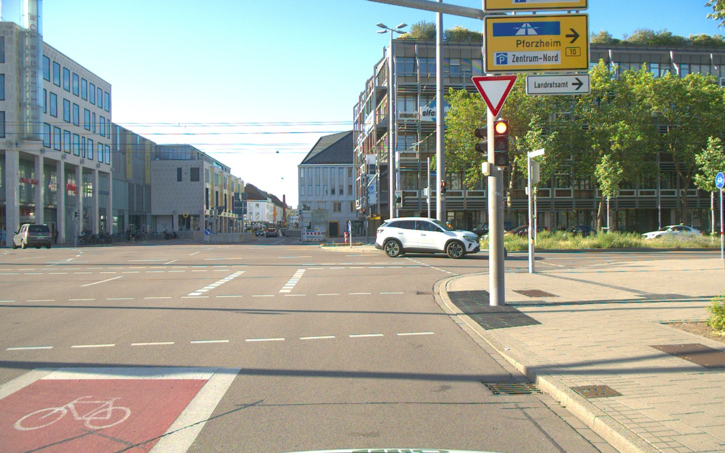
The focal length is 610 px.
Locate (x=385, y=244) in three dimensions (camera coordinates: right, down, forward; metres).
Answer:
(0.72, 0.89, 26.19)

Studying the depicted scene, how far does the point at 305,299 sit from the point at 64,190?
223 ft

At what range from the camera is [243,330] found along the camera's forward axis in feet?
28.3

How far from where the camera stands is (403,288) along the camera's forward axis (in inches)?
560

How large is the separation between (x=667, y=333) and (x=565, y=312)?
7.71 feet

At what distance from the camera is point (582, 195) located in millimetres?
69424

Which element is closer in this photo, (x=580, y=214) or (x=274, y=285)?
(x=274, y=285)

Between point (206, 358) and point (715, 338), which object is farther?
point (715, 338)

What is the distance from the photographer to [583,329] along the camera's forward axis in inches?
332

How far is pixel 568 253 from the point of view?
91.6ft

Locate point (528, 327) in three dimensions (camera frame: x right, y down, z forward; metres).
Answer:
(2.31, 1.44, 8.79)

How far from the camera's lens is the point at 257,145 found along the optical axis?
110ft

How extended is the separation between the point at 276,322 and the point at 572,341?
4.31m

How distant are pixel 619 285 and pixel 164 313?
9906 millimetres

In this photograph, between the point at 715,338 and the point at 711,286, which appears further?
the point at 711,286

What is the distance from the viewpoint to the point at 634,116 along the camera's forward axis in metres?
59.1

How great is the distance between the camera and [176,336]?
8.23 meters

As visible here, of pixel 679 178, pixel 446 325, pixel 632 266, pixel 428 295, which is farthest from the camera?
pixel 679 178

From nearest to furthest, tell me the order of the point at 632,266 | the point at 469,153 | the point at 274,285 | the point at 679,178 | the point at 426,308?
1. the point at 426,308
2. the point at 274,285
3. the point at 632,266
4. the point at 469,153
5. the point at 679,178

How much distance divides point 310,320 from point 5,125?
2455 inches

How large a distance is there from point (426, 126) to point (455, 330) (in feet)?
192

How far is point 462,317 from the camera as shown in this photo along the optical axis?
32.8ft

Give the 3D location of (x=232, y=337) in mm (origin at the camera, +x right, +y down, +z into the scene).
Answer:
(-1814, 1456, 8106)
